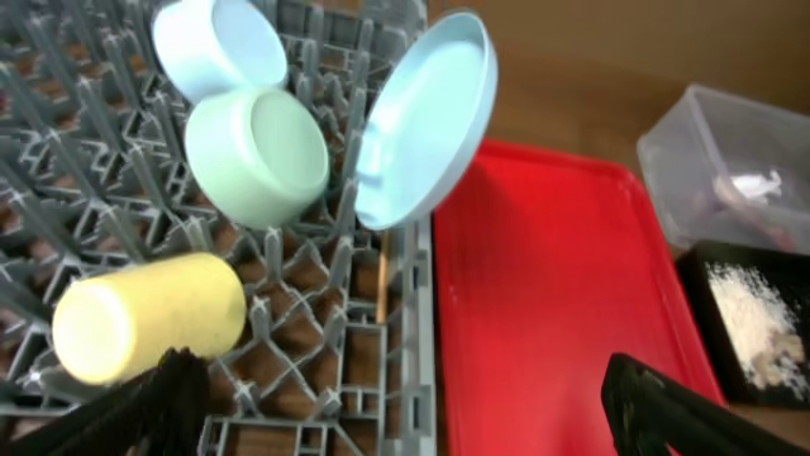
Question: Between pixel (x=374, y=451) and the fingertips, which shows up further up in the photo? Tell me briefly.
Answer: In the photo, the fingertips appear further up.

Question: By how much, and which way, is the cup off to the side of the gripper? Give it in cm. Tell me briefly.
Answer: Estimate: 13.9 centimeters to the left.

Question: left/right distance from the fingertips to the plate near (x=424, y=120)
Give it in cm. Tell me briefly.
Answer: Roughly 1.7 centimeters to the right for the plate.

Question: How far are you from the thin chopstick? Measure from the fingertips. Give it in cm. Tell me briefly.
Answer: roughly 26.7 centimeters

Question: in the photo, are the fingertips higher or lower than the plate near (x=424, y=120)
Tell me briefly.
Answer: The fingertips are lower in the photo.

